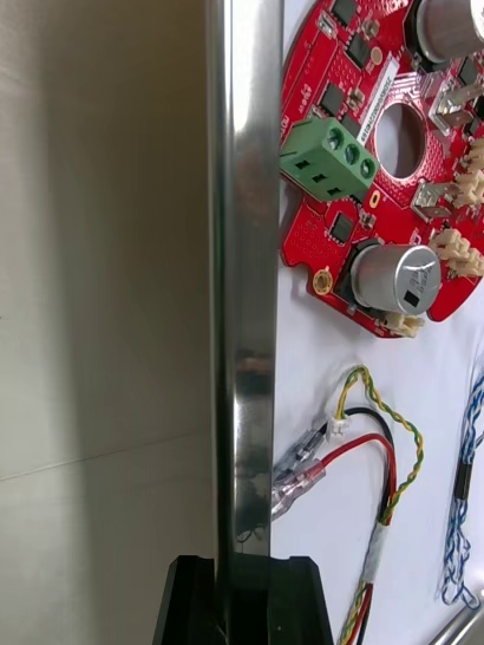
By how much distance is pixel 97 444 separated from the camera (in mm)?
134

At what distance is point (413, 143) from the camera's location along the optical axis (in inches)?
6.60

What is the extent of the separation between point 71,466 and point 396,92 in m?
0.151

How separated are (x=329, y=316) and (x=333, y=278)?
19 millimetres

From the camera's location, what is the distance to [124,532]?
0.146m

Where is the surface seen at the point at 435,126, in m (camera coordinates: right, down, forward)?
(0.067, -0.068, 0.163)

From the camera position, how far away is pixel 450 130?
16.7 cm

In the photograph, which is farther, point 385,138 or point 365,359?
point 365,359

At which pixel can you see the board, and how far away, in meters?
[321,232], 0.149 meters

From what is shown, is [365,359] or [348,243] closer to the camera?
[348,243]

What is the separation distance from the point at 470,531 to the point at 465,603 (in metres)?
0.064

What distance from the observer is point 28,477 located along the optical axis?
0.125 metres

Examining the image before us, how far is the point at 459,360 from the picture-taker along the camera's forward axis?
0.752 feet

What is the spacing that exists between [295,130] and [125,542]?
13.6 cm

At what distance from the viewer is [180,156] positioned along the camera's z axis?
0.126 m

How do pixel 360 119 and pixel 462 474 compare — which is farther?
pixel 462 474

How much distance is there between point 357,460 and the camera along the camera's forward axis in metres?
0.200

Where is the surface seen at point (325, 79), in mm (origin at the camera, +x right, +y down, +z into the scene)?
(24, -70, 136)
